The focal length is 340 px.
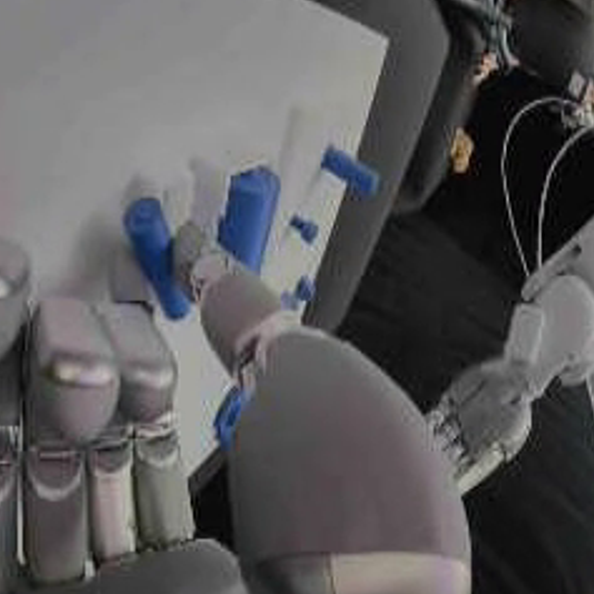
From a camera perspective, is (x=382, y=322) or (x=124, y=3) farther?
(x=382, y=322)

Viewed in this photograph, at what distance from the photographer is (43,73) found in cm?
7.3

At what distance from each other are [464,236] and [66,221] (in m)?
3.02

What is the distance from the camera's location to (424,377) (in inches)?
56.44

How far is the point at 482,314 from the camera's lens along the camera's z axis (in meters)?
2.03

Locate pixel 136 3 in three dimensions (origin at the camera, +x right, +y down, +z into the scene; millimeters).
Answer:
(-47, -82, 91)

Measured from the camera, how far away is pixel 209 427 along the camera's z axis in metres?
0.33

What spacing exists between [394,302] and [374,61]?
4.818 ft

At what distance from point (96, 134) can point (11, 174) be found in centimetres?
3.2

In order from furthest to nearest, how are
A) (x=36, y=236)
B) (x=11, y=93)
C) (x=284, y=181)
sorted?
1. (x=284, y=181)
2. (x=36, y=236)
3. (x=11, y=93)

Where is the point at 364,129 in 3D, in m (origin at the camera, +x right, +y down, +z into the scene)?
(0.076, -0.139, 0.348)

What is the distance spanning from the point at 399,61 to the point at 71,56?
365mm

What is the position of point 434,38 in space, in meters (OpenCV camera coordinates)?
(0.227, -0.310, 0.464)

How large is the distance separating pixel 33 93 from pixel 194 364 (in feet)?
0.61

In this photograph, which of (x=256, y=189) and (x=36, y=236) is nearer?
(x=36, y=236)

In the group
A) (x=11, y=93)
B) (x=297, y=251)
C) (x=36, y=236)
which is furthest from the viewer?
(x=297, y=251)

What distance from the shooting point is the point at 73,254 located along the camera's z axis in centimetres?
10.9

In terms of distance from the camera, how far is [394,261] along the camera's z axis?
1928mm

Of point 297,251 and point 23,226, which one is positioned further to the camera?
point 297,251

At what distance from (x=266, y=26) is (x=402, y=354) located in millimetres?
1420

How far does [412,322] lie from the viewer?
5.374 feet

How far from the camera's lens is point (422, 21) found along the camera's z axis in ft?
1.22

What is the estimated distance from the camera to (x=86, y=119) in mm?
93
